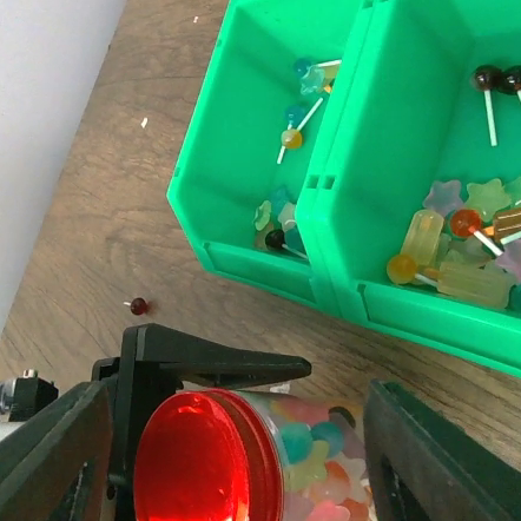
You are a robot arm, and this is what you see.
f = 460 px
In the tool frame, what is the left/right and up/down move toward the red lid? [cm] Round it. Don't use digits.
one centimetre left, six centimetres down
If the end effector should aim straight at the jar, what in-plane move is needed? [cm] Round it. Don't use digits.
zero centimetres left, six centimetres down
How far does the hand need to go straight ahead to be even with the red lid? [cm] Round it. Don't use digits.
four centimetres
How far forward must the end effector still travel before its fingertips come level with the jar? [cm] Round it. Don't use digits.
three centimetres
